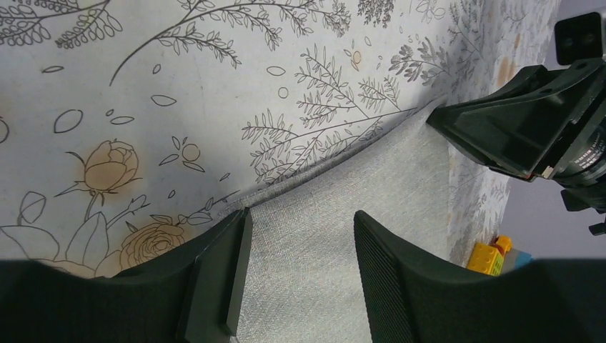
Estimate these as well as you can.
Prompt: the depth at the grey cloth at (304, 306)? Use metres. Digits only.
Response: 0.21

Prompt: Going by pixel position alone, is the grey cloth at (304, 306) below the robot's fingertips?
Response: yes

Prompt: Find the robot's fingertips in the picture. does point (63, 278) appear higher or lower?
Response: lower

